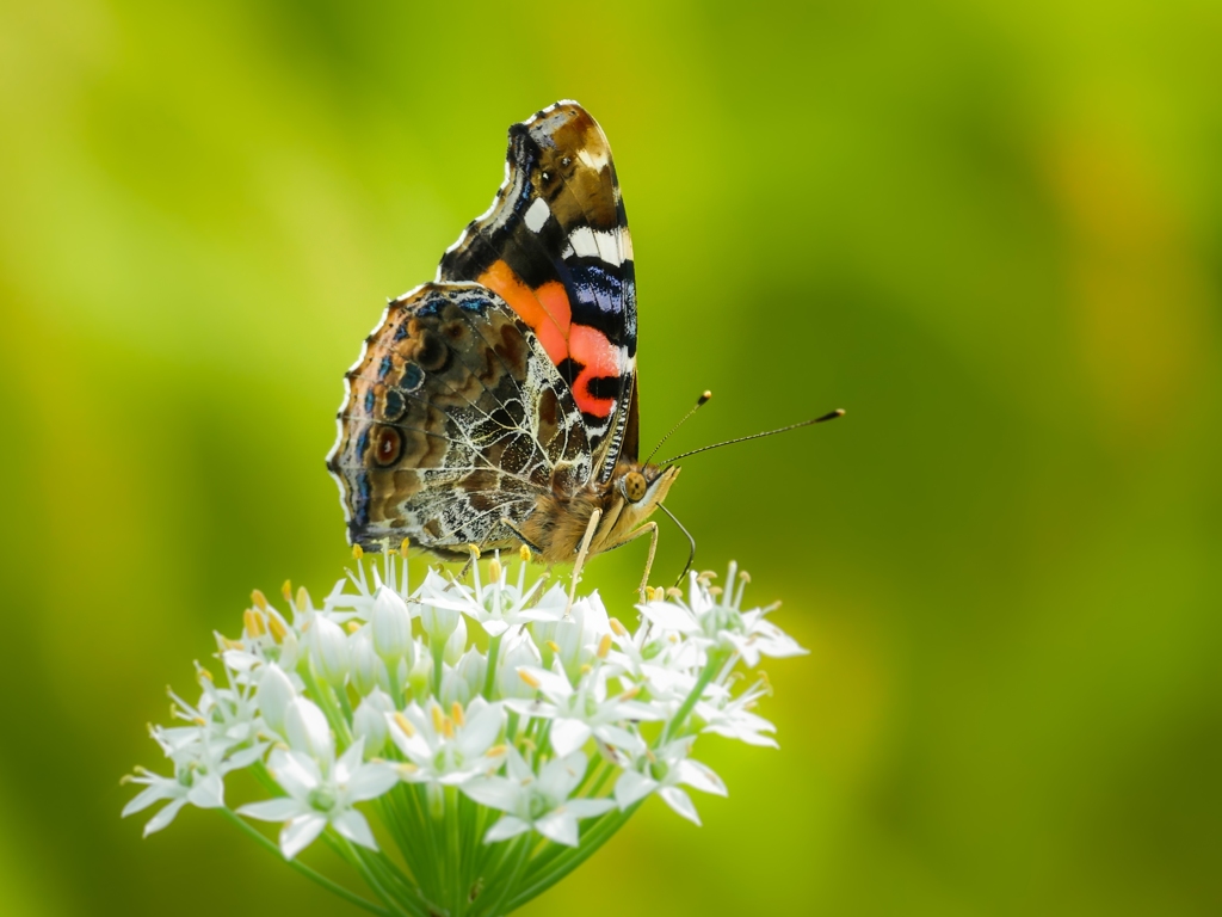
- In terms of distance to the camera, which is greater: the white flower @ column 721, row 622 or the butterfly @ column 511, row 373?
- the butterfly
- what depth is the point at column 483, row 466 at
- 10.5 centimetres
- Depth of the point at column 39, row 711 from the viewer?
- 12.2 centimetres
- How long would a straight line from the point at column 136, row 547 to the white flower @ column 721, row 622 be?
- 6.6 centimetres
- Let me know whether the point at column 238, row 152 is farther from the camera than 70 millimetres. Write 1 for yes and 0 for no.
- 1
